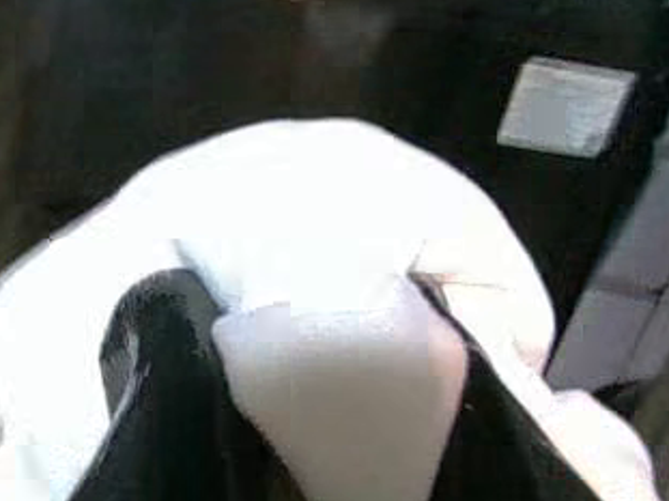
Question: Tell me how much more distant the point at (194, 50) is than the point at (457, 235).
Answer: approximately 320 mm

